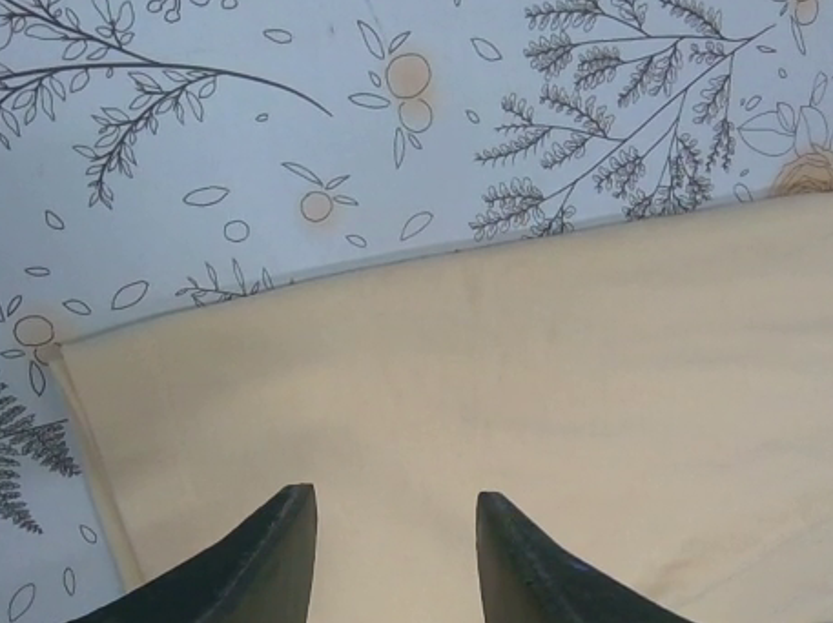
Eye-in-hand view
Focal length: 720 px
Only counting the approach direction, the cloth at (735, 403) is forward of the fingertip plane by 9.2cm.
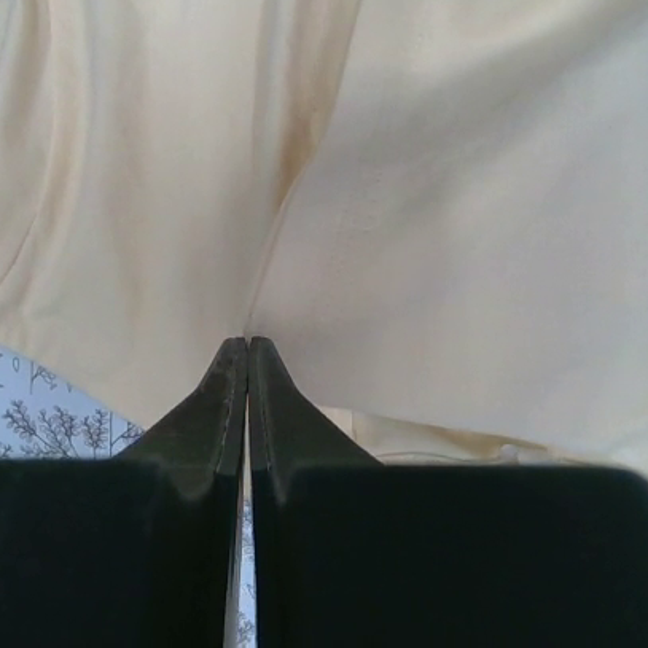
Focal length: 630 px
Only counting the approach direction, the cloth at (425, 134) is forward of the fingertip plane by 8.7cm.
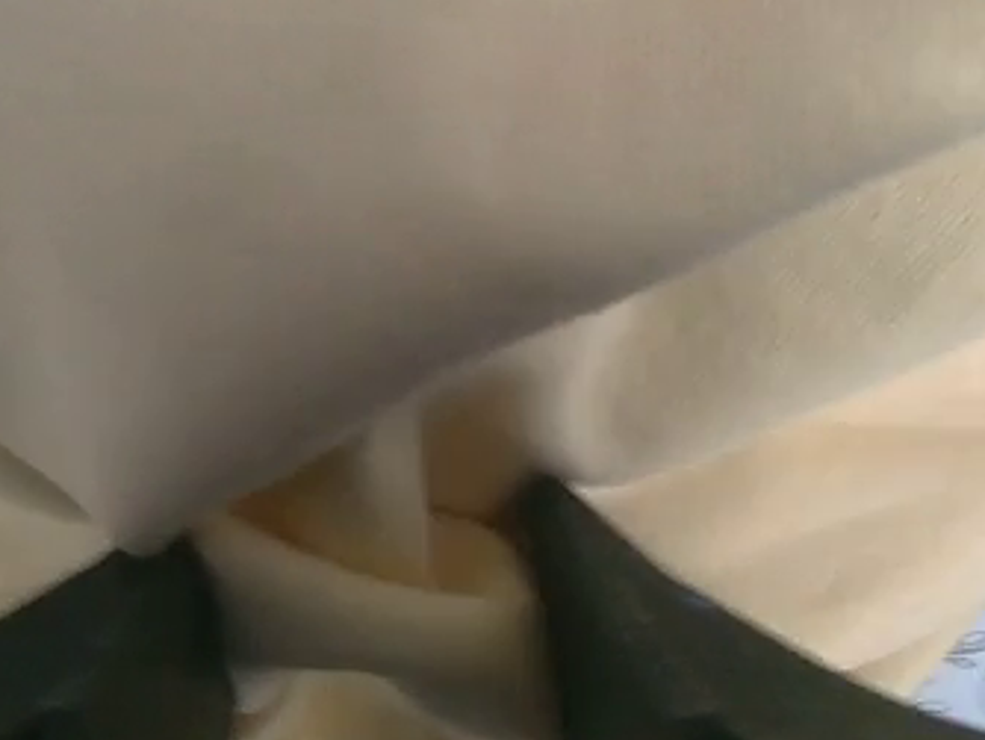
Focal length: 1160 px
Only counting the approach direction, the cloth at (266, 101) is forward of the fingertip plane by 1.8cm.
